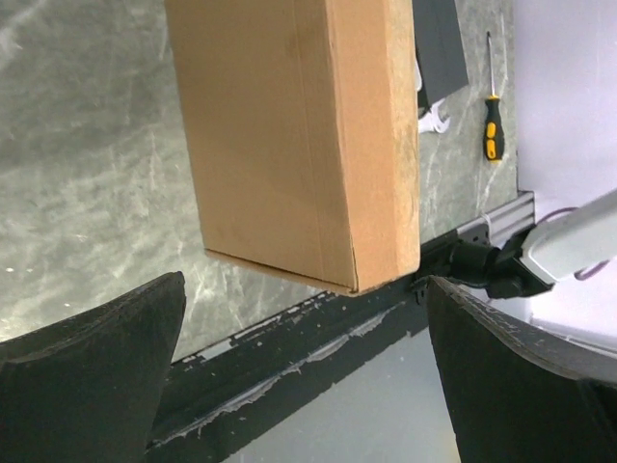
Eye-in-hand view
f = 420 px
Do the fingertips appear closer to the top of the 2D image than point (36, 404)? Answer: yes
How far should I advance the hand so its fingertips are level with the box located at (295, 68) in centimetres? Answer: around 13.7 cm
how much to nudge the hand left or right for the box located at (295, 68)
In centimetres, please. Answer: left by 0.9 cm
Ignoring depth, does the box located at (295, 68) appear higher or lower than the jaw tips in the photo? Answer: higher
